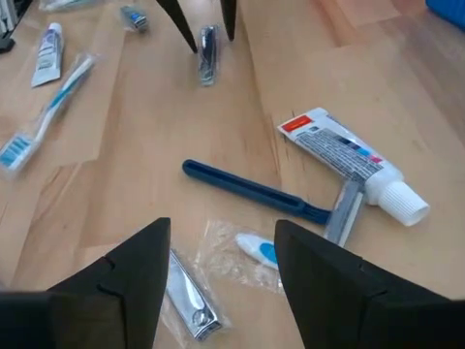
**Scanning this image left to right, as in English, would you reach the white toothpaste tube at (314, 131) before or after the centre?**
After.

**Placing a thin print of this photo face down on a lightbox and looking down through the paper, which side would the white toothpaste tube appear on: right or left?**
Left.

